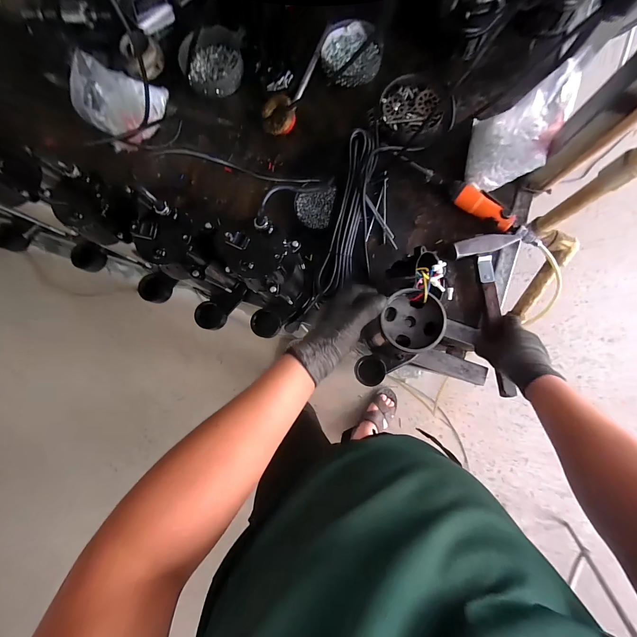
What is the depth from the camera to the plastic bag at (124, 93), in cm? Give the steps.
Opposite edges: (69, 75), (163, 118)
Real size across the view ≈ 20.7 cm
Size in pixels = √((163 − 69)² + (118 − 75)²) = 103 px
Focal length ≈ 310 px
Depth = focal length × real size ÷ size in pixels = 310 × 20.7 ÷ 103 = 62.3 cm
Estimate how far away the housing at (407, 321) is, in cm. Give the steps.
Opposite edges: (375, 321), (447, 321)
Real size across the view ≈ 10.2 cm
Size in pixels = 447 − 375 = 72 px
Depth = focal length × real size ÷ size in pixels = 310 × 10.2 ÷ 72 = 43.9 cm
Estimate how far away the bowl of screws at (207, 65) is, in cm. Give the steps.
Opposite edges: (211, 25), (211, 97)
Real size across the view ≈ 16.1 cm
Size in pixels = 97 − 25 = 72 px
Depth = focal length × real size ÷ size in pixels = 310 × 16.1 ÷ 72 = 69.3 cm
